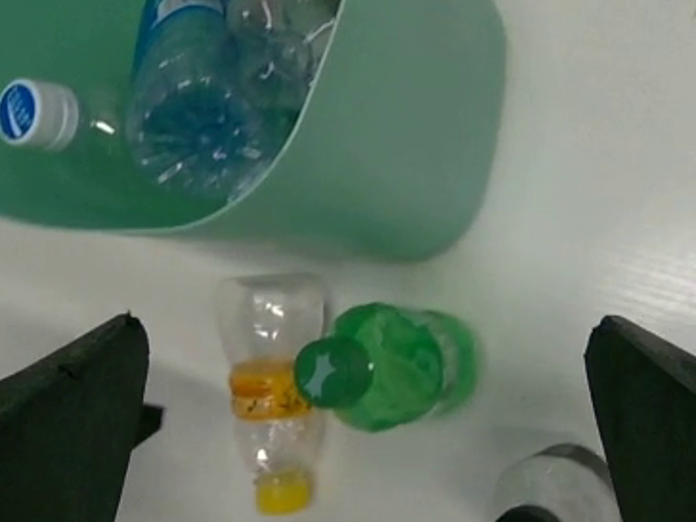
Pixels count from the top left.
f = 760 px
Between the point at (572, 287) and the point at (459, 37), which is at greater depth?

The point at (572, 287)

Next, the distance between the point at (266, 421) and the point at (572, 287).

Around 0.198 m

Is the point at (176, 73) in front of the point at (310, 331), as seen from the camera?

Yes

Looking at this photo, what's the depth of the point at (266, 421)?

Around 0.460 m

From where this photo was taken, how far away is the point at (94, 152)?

Around 0.358 m

